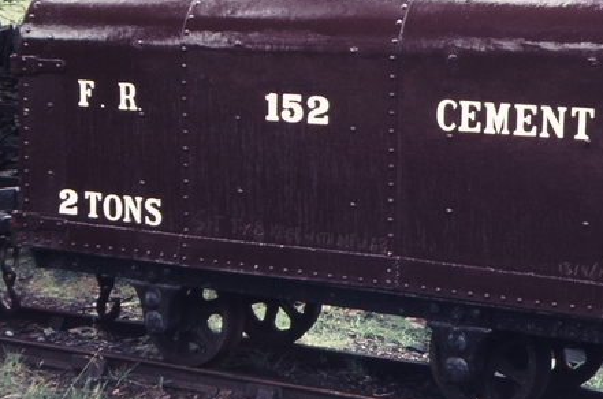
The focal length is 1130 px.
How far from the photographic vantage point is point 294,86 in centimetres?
642

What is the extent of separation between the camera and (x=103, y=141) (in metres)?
7.16

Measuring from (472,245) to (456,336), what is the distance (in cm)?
57

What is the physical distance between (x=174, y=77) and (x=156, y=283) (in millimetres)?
1344

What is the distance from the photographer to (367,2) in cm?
621

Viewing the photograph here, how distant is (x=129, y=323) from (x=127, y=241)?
4.67 feet

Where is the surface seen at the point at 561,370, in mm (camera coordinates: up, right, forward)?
(-1038, 1572, 6800)

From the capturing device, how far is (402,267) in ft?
20.3

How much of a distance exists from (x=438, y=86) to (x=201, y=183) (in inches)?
65.9

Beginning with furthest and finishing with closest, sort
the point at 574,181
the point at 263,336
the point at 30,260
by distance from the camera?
the point at 30,260
the point at 263,336
the point at 574,181

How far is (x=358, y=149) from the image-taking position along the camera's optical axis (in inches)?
247

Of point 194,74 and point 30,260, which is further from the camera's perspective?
point 30,260

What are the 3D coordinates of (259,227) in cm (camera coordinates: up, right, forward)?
(-16, -25, 667)

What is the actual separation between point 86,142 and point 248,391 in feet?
6.14

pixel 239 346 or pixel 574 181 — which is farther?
pixel 239 346

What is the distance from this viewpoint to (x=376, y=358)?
7425mm

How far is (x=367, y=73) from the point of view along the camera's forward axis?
6.16m

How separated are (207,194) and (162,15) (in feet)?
3.69

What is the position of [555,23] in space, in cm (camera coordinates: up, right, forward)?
(88, 127, 557)

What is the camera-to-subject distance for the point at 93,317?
27.8 feet

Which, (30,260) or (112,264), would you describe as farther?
(30,260)

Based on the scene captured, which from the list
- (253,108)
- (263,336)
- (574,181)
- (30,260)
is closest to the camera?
(574,181)

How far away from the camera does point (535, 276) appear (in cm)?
578
